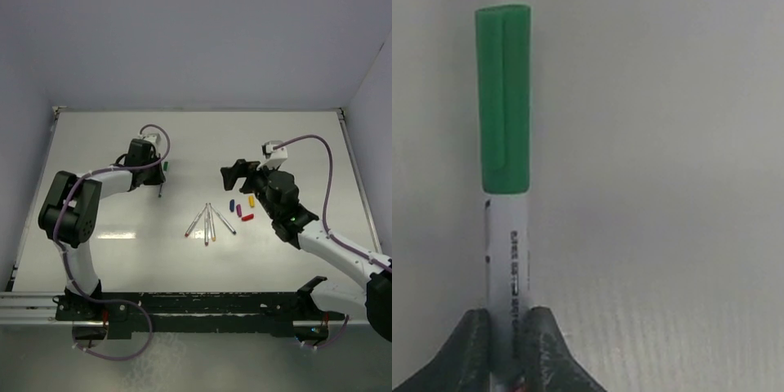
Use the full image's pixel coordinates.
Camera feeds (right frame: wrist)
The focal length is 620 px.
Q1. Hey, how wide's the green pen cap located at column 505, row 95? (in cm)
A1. Just about 1.0 cm.

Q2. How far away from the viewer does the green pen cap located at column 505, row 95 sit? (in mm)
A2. Maybe 129 mm.

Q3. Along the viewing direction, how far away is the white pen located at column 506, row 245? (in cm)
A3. Estimated at 13.7 cm.

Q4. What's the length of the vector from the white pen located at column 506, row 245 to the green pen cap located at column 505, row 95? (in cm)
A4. Just about 3.3 cm.

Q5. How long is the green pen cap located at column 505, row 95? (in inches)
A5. It's 1.5 in long.

